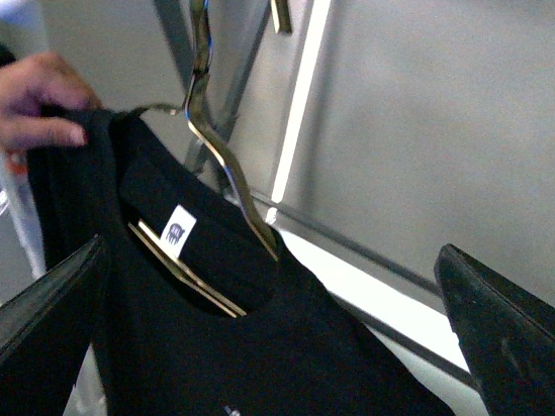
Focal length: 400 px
Can you tell me the distance from the gripper's fingers to the white neck label @ (176, 228) (centimeters)? Number only. 17.6
